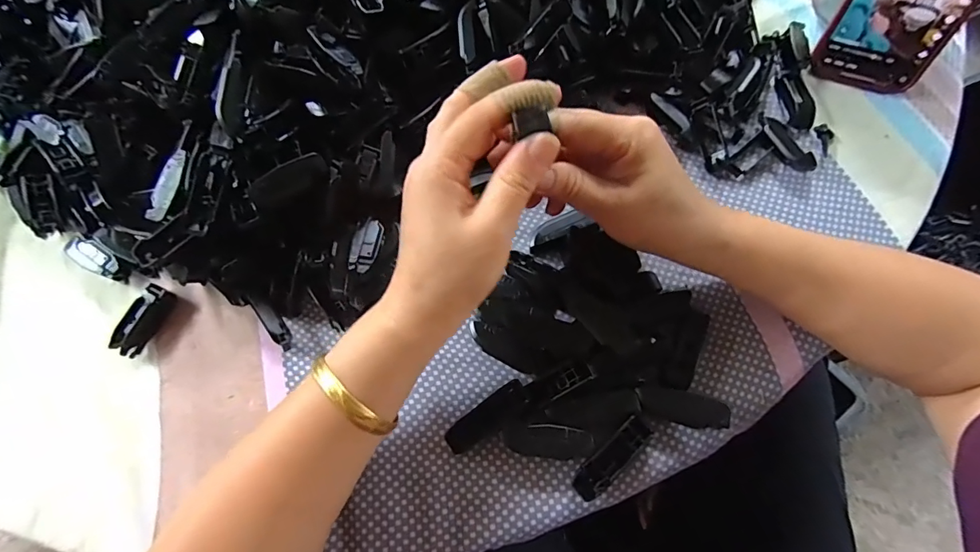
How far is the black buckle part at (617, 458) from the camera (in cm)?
26.7
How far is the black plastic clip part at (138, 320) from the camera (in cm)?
30.7
